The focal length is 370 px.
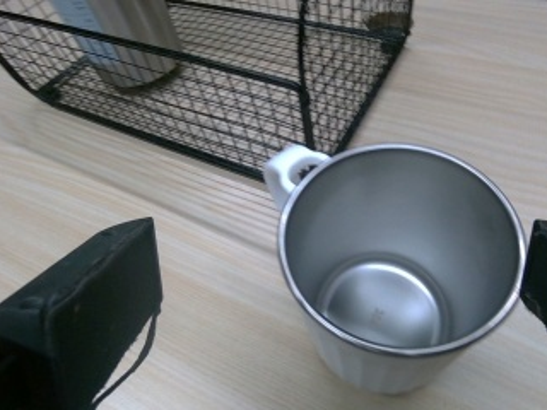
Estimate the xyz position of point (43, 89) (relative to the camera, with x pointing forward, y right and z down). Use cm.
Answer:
(39.7, -23.3, -11.8)

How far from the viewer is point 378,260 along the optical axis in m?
0.198

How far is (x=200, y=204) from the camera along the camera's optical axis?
0.930 feet

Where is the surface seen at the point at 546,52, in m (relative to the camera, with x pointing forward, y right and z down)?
(0.314, 0.247, -0.139)

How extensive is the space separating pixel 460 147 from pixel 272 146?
0.472ft

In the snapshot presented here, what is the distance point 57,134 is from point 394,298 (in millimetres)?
335

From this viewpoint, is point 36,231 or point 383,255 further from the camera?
point 36,231

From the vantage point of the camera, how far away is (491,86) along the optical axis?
0.987 feet

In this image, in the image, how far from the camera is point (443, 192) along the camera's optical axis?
6.05 inches

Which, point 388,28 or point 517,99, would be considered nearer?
point 517,99

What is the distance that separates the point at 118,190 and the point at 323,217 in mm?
200

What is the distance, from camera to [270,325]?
221 mm

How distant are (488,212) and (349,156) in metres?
0.059

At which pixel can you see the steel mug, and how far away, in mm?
(402, 270), 195 mm

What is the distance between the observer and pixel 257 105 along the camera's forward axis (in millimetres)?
335

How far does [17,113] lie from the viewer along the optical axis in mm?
393

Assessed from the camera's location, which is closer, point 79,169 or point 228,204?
point 228,204

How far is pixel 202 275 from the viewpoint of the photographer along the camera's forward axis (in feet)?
0.815
